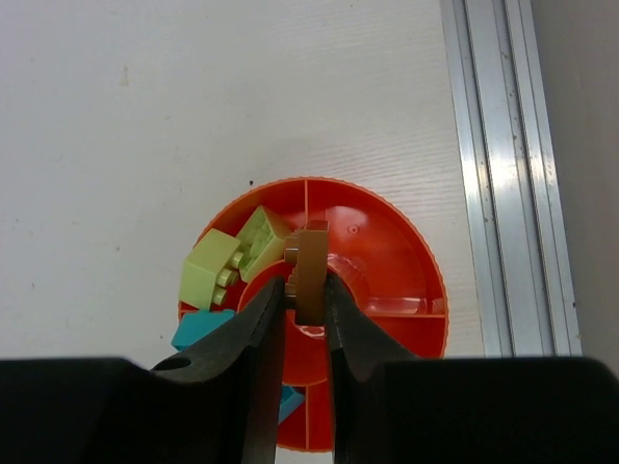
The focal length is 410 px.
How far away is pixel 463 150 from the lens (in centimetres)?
30.7

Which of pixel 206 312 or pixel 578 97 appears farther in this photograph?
pixel 578 97

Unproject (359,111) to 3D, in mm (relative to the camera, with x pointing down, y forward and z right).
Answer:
(-93, 317, 39)

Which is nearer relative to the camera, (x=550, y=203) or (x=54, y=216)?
(x=550, y=203)

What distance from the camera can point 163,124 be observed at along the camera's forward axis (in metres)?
0.346

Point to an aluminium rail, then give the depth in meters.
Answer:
[500,134], 0.306 meters

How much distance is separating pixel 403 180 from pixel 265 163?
4.27 inches

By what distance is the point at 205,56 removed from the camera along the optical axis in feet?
1.121

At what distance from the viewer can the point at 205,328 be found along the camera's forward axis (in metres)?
0.216

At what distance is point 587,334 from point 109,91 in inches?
16.77

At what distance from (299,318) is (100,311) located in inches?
10.85

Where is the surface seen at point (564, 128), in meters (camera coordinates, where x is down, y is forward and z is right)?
(-0.076, 0.294, 0.187)

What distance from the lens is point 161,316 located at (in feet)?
1.113

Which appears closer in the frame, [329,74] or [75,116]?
[329,74]

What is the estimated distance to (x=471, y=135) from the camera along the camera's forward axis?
1.008 ft

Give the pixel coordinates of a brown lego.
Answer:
(310, 264)

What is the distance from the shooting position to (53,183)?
1.190 feet

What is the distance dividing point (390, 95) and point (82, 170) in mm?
267

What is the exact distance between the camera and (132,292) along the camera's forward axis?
13.58 inches
